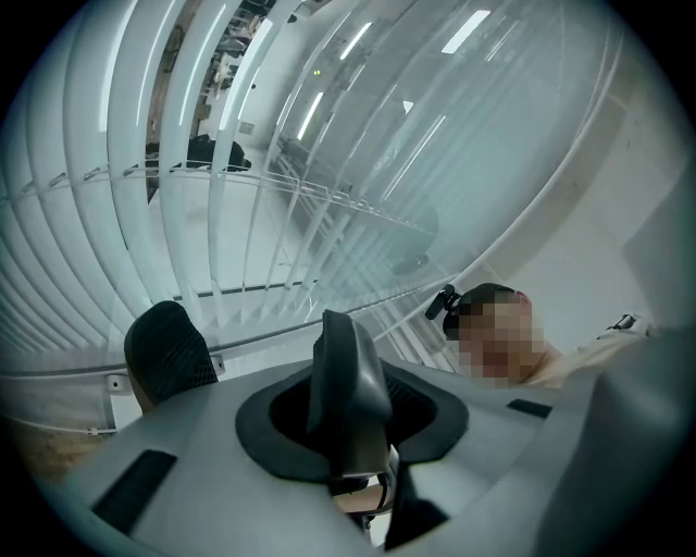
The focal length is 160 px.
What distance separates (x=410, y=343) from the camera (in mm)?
1695

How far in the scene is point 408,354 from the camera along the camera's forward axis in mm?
1703
